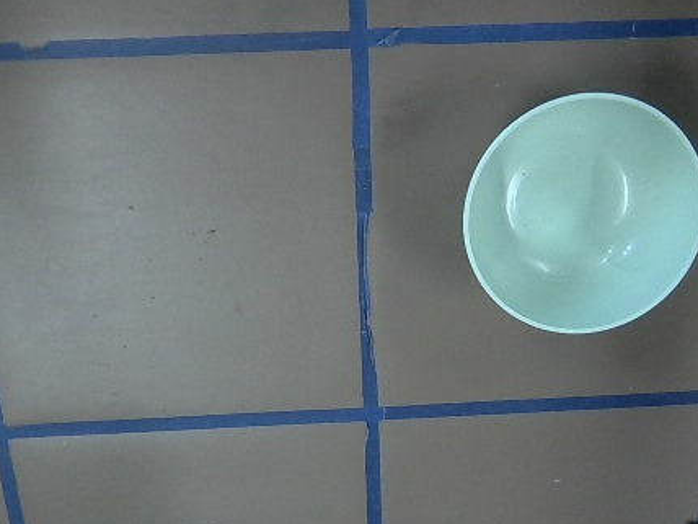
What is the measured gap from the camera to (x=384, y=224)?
0.472 m

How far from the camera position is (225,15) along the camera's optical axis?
437mm

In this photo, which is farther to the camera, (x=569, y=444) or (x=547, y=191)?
(x=569, y=444)

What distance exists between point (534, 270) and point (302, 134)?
0.163 metres

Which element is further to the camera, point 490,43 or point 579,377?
point 579,377

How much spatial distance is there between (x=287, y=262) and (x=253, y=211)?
38mm

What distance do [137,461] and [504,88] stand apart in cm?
34.3

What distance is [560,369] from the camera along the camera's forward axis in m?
0.500

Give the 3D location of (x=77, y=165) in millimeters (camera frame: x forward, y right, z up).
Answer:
(463, -161, 57)

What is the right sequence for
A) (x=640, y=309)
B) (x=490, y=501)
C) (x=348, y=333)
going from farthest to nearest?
(x=490, y=501)
(x=348, y=333)
(x=640, y=309)

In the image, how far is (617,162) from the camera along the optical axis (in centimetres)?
44.5

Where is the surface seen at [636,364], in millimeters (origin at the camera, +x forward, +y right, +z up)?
(498, 193, -69)

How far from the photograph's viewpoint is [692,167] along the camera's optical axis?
40.7 centimetres

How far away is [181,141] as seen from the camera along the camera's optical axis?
45.7 cm

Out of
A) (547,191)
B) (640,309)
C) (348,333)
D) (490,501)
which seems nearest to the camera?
(640,309)

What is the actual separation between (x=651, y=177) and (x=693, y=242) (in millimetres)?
46

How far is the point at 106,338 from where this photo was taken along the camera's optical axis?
0.495m

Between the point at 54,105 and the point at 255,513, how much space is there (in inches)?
11.73

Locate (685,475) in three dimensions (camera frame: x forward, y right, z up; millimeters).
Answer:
(523, 238, -151)

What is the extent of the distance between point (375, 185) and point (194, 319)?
144mm

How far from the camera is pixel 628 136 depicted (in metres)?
0.428

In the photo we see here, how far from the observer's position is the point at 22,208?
1.545 ft
